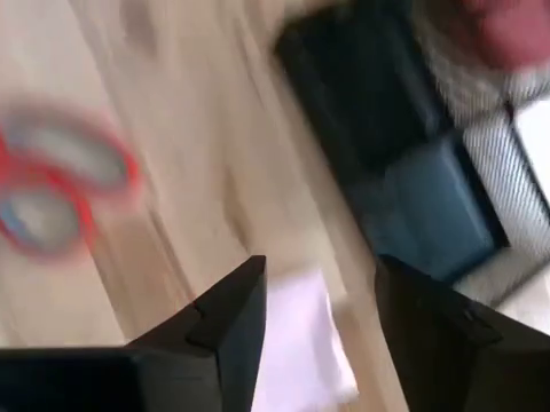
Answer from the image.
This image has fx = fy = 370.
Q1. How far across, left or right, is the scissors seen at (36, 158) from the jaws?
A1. 13.9 cm to the left

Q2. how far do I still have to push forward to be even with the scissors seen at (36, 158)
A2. Roughly 8.5 cm

